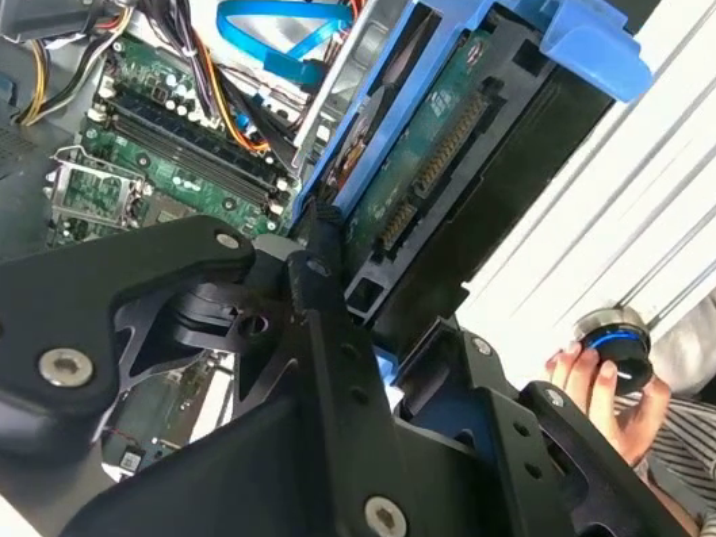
* **nearer to lens (the surface at (440, 329) / the surface at (186, 187)):** the surface at (440, 329)
* **range the surface at (433, 271) to the surface at (440, 329):** 0.014 metres
* **the surface at (340, 72) z-depth:** 0.263 metres
* **distance camera to the surface at (420, 315):** 0.130 metres
* **the surface at (433, 271) distance to camera:** 0.124 metres
* **nearer to lens (the surface at (237, 150) / the surface at (505, 54)):** the surface at (505, 54)
